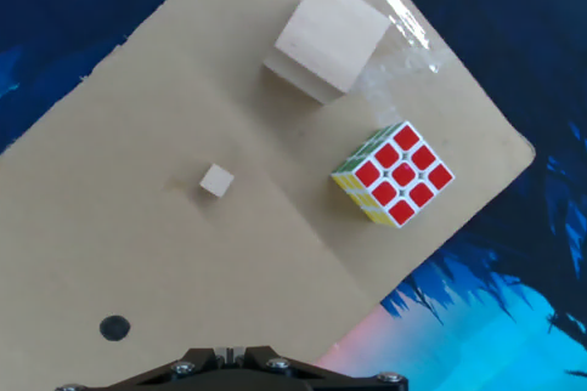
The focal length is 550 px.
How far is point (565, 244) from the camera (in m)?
0.473
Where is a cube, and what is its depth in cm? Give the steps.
Location: (393, 176)
Endpoints: (365, 143), (423, 208)
Apparent size = sqrt((423 - 365)**2 + (208 - 143)**2) = 87 px
Real size ~ 6.5 cm
Distance from the camera = focal length * real size / apparent size = 550 * 6.5 / 87 = 41.1 cm
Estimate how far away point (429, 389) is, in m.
0.472
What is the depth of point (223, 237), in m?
0.439
